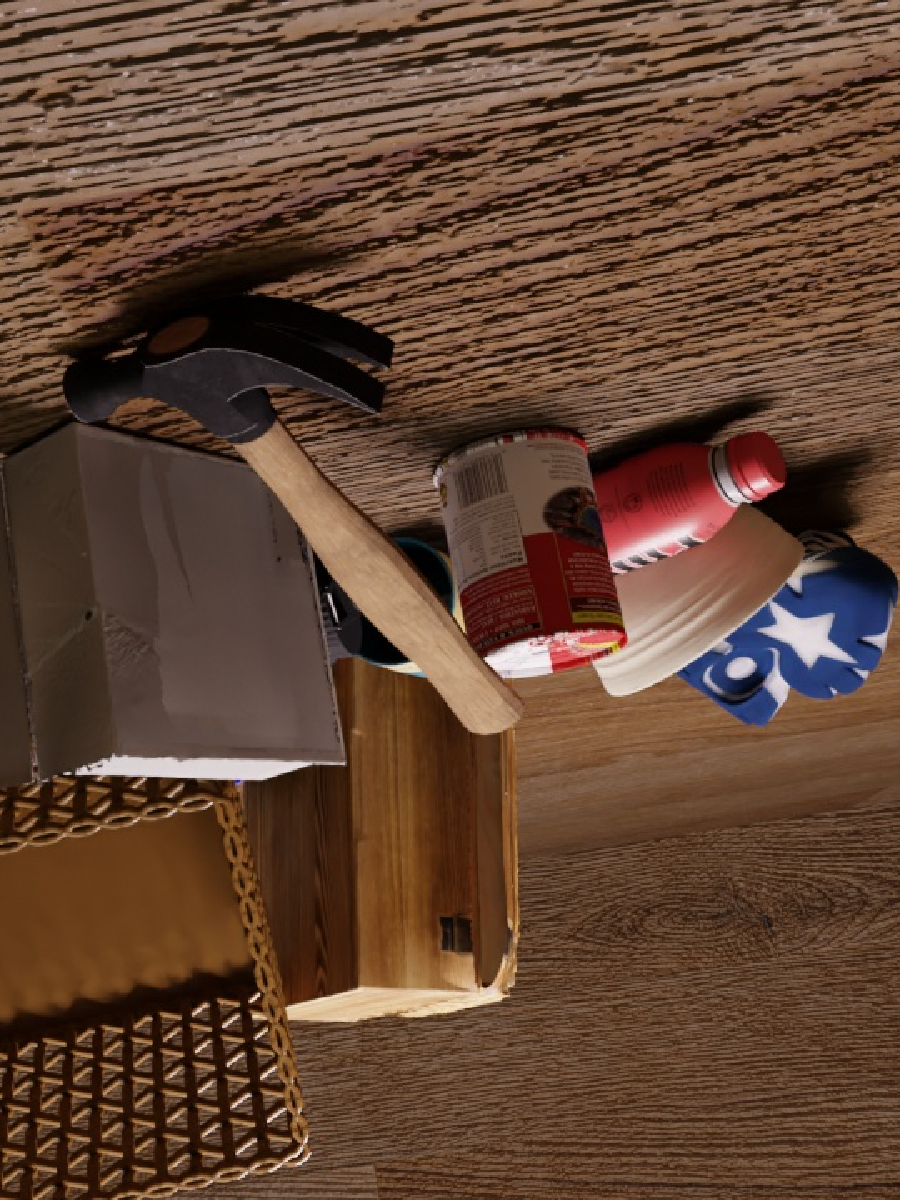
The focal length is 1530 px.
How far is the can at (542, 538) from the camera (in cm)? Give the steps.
Edge pixels: (502, 434), (550, 674)
Real size ≈ 13.6 cm
Size in pixels = √((550 - 502)² + (674 - 434)²) = 245 px
Distance from the camera = focal length × real size / size in pixels = 1530 × 13.6 / 245 = 84.9 cm
